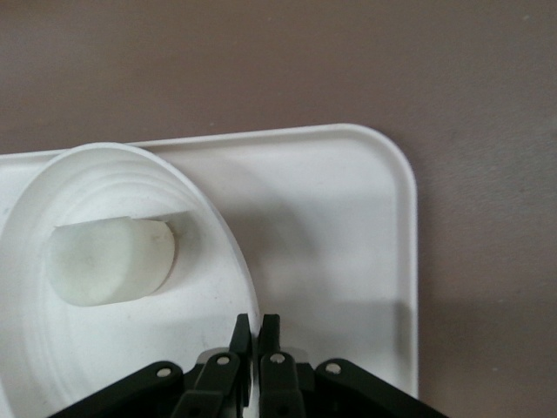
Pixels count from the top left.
Not the pixel distance, the real one: how far is the spot at (101, 207) from the spot at (324, 76), in centimetres? -> About 14.9 cm
Is the spot at (163, 131) in front of the tray at (349, 227), as seen from the camera? (Y/N)
Not visible? Then just say "None". -> N
